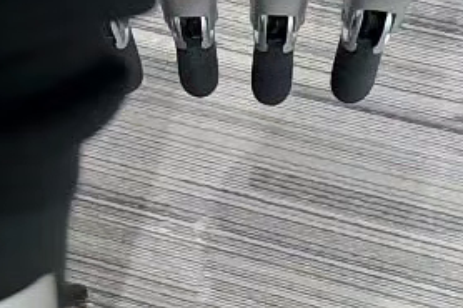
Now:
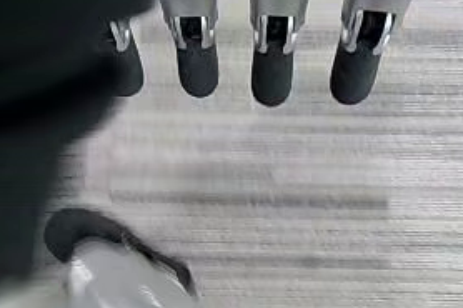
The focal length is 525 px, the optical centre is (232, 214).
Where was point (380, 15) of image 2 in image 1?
on the gripper
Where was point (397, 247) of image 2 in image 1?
out of view
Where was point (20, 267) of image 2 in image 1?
on the gripper
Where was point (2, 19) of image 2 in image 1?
on the gripper
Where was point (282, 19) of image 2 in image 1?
on the gripper
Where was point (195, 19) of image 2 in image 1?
on the gripper
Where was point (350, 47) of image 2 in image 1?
on the gripper
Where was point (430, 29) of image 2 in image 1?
out of view
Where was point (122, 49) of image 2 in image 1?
on the gripper
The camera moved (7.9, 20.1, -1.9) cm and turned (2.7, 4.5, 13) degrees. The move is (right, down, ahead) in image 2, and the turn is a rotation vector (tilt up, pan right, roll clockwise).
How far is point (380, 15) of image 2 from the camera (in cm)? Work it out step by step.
Match in image 1: it moves with the camera, so can't triangulate
Depth by eye ≈ 13.0 cm
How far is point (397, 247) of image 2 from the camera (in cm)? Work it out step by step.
Match in image 1: out of view, so can't triangulate
Depth by eye ≈ 58.4 cm
